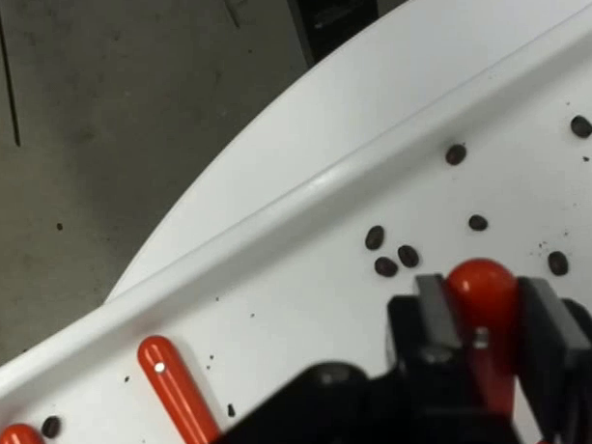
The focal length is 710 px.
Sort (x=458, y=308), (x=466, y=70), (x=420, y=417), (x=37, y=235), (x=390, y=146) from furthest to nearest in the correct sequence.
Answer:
(x=37, y=235) > (x=466, y=70) > (x=390, y=146) > (x=458, y=308) > (x=420, y=417)

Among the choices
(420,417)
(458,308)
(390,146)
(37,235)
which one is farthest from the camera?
(37,235)

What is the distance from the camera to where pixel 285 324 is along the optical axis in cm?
33.6

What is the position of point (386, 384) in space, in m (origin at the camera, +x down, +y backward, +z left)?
(0.029, -0.126, -0.016)

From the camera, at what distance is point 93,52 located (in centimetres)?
122.0

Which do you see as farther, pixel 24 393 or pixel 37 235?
pixel 37 235

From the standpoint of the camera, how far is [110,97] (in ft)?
3.941

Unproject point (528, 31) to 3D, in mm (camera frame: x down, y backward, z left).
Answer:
(-98, -360, -120)

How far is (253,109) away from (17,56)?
1.342 feet

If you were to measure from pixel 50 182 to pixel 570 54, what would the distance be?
3.293 feet

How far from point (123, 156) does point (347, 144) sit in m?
0.879

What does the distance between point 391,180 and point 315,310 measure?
0.236 ft

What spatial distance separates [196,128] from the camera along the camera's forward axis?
1.177 metres

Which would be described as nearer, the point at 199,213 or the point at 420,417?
the point at 420,417

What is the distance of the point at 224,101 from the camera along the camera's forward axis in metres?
1.181

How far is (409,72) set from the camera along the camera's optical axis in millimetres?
362

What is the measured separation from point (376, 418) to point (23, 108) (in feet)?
3.964

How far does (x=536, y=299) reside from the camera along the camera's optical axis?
0.151 m

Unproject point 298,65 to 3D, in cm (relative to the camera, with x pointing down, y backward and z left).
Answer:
(-25.7, -117.7, -0.6)

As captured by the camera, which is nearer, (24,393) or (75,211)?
(24,393)

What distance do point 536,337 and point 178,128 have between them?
1.078 metres

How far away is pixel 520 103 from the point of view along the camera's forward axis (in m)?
0.339

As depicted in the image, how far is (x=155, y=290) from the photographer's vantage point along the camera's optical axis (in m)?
0.325
